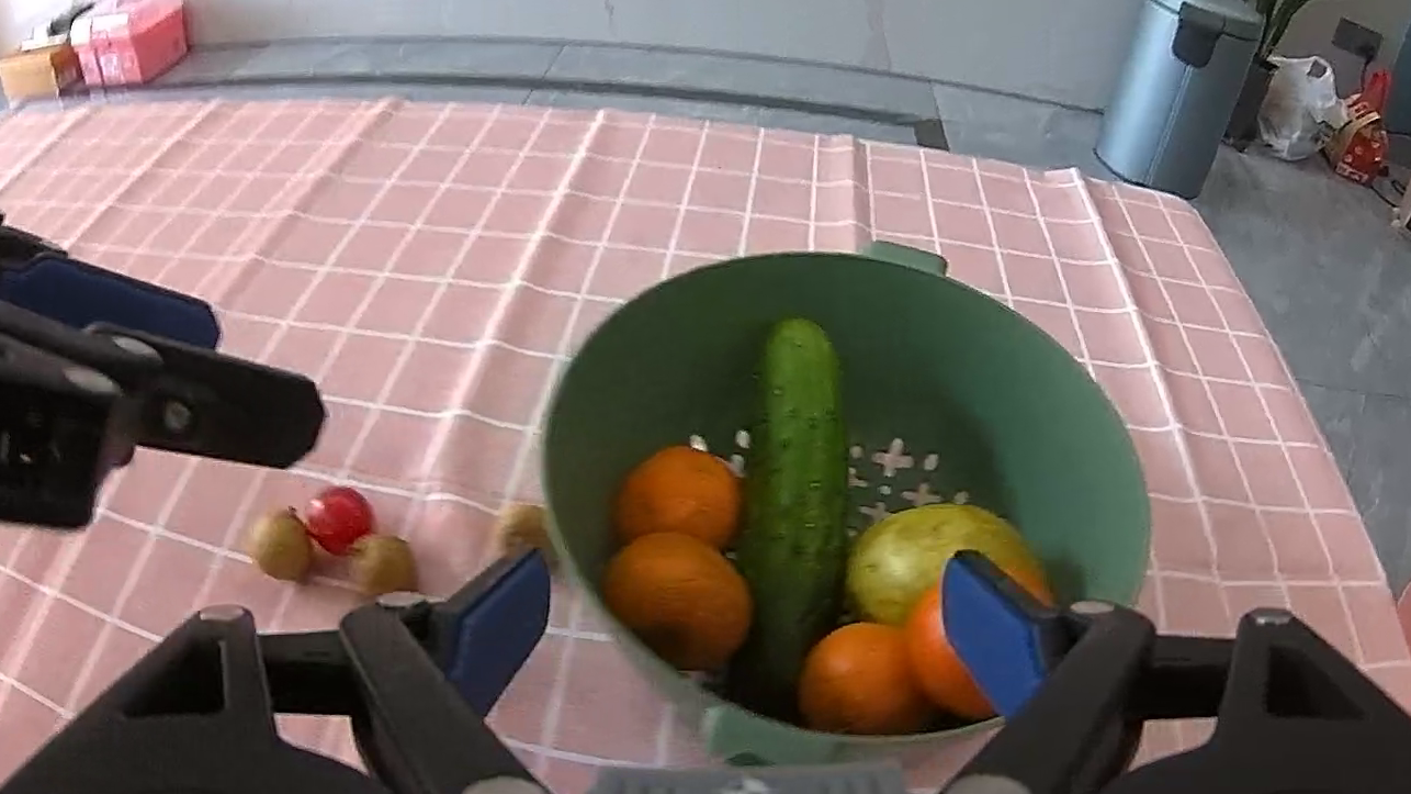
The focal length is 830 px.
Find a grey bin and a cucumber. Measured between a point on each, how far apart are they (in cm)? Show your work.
Grey bin: at (1180, 76), depth ≈ 123.0 cm
Cucumber: at (798, 473), depth ≈ 27.1 cm
Offset in the image plane ≈ 91.4 cm
Depth offset = 123.0 - 27.1 = 95.9 cm
Total distance = sqrt(offset in the image plane^2 + depth offset^2) = sqrt(91.4^2 + 95.9^2) = 132.5 cm
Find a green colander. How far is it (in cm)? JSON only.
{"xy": [993, 328], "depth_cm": 30.1}
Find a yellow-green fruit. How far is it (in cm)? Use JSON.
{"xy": [916, 550], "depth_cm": 23.9}
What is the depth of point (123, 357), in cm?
10.4
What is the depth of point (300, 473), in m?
0.307
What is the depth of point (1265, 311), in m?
1.158
